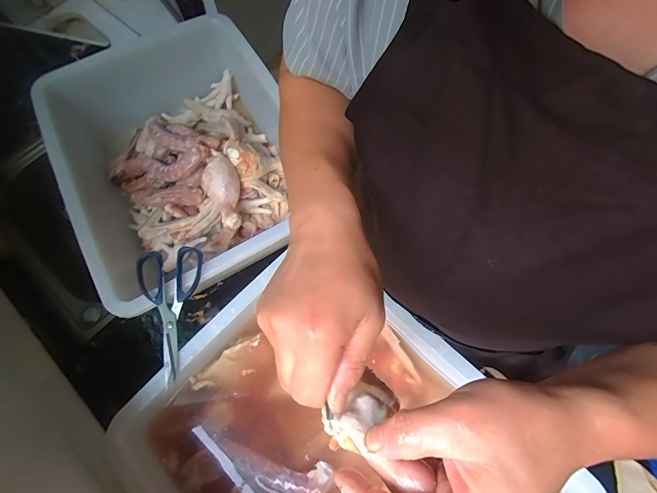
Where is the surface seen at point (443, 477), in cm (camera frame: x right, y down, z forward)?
(6.2, 12.4, 19.4)

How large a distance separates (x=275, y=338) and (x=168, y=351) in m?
0.322

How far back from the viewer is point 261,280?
514 mm

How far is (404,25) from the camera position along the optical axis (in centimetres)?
21.2

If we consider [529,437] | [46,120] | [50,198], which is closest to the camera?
[529,437]

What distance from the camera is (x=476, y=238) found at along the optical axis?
0.874ft

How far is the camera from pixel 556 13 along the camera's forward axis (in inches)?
6.27

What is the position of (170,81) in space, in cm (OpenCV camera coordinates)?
(-32.4, -33.9, 74.0)

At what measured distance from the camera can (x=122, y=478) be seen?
435 millimetres

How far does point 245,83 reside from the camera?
76.6 cm

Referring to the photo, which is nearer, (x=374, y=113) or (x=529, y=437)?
(x=529, y=437)

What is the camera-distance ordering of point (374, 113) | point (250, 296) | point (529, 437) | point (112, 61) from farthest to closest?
point (112, 61)
point (250, 296)
point (374, 113)
point (529, 437)

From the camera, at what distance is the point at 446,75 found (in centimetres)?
21.4

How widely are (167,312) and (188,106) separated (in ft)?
1.607

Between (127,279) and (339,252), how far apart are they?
0.601 m

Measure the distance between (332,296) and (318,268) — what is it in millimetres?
23

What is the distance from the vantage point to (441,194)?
0.266 metres

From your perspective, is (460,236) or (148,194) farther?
(148,194)

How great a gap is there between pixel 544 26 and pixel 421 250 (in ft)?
0.597

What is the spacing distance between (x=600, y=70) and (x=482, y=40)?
5.8cm

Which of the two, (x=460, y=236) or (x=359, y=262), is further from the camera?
(x=460, y=236)

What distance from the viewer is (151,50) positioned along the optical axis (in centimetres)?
72.5

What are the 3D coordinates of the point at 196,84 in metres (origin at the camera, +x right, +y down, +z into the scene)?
(-0.279, -0.344, 0.763)
